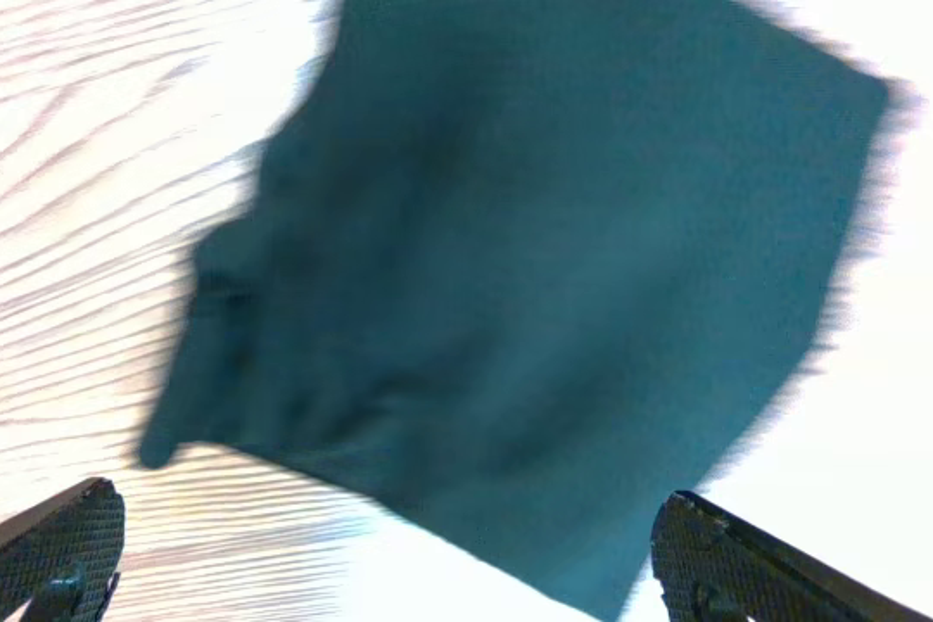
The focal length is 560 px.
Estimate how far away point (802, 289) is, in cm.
21.1
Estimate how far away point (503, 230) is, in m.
0.210
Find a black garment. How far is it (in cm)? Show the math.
Location: (515, 275)
Opposite edges: (260, 173), (802, 355)
Size in pixels = sqrt((802 - 260)**2 + (355 - 173)**2) = 572 px
Physical size ~ 22.0 cm
Depth = focal length * physical size / size in pixels = 560 * 22.0 / 572 = 21.5 cm
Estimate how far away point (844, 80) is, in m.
0.194
